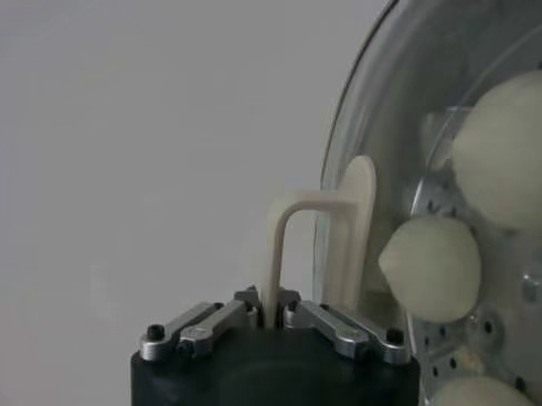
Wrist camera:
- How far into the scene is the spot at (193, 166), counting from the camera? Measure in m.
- 0.468 metres
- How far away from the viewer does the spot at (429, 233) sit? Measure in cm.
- 24.6 centimetres
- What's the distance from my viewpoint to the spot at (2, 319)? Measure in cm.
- 46.7 centimetres
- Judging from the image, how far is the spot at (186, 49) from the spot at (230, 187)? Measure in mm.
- 179 millimetres
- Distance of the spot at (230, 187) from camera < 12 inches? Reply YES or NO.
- NO
